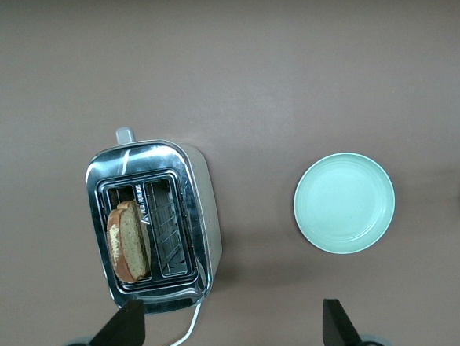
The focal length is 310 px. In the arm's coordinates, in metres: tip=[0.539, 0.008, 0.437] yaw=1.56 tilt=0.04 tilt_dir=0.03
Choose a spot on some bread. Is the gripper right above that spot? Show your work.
Bread: pixel (128, 250)
Where the gripper would land: (248, 194)
Offset right in the picture ≈ -0.154 m
Offset up in the picture ≈ -0.043 m
Picture right, in the arm's axes = (cos(yaw), sin(yaw)) = (cos(1.56), sin(1.56)) = (0.011, 1.000)
Picture up, in the arm's axes = (-sin(yaw), cos(yaw)) = (-1.000, 0.011)
Move = offset right × picture right + offset up × picture up = -0.154 × (0.011, 1.000) + (-0.043) × (-1.000, 0.011) = (0.041, -0.154) m
Target = tip + move = (0.539, 0.008) + (0.041, -0.154) = (0.580, -0.146) m
Length of the move = √(0.041² + (-0.154)²) = 0.159 m
Lined up (within 0.02 m)? 0.159 ≥ 0.02, so no
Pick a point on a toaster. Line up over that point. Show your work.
Toaster: pixel (162, 174)
Where the gripper would land: (248, 194)
Offset right in the picture ≈ -0.114 m
Offset up in the picture ≈ 0.054 m
Picture right, in the arm's axes = (cos(yaw), sin(yaw)) = (cos(1.56), sin(1.56)) = (0.011, 1.000)
Picture up, in the arm's axes = (-sin(yaw), cos(yaw)) = (-1.000, 0.011)
Move = offset right × picture right + offset up × picture up = -0.114 × (0.011, 1.000) + 0.054 × (-1.000, 0.011) = (-0.055, -0.113) m
Target = tip + move = (0.539, 0.008) + (-0.055, -0.113) = (0.484, -0.105) m
Length of the move = √((-0.055)² + (-0.113)²) = 0.126 m
Lined up to begin with (within 0.02 m)? 0.126 ≥ 0.02, so no
